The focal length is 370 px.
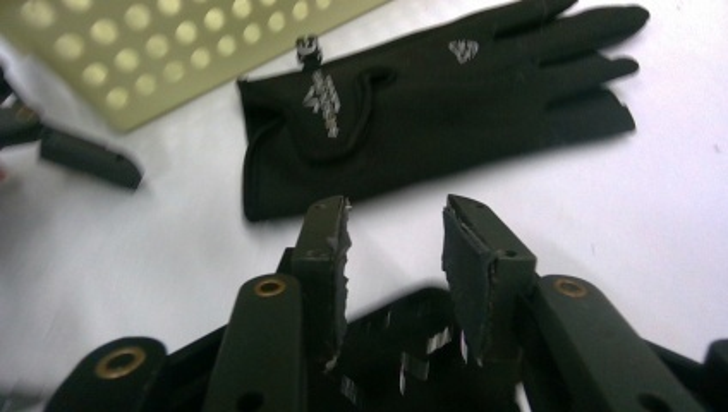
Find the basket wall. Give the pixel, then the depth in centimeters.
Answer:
(170, 43), 17.9 centimeters

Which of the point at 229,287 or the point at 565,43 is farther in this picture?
the point at 565,43

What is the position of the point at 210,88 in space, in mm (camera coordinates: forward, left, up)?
(210, 86, 66)

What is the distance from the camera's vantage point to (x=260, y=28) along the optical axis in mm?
200

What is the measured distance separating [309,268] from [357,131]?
10.3 centimetres

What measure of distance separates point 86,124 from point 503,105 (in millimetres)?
221

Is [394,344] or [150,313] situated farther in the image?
[150,313]

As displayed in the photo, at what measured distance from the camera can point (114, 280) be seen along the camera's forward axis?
16.3 centimetres

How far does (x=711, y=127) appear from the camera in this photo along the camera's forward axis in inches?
6.88

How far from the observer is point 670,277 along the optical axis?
0.473 feet

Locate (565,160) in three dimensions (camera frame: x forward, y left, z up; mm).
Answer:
(173, -94, 21)

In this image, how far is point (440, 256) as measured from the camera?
156mm

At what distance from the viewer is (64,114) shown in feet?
0.687

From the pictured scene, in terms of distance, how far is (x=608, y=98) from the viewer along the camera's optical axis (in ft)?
0.587

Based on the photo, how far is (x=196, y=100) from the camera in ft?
0.688

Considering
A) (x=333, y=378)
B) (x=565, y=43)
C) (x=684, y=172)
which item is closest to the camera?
(x=333, y=378)

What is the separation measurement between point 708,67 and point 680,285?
0.127 metres

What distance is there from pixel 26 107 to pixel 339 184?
13.5cm
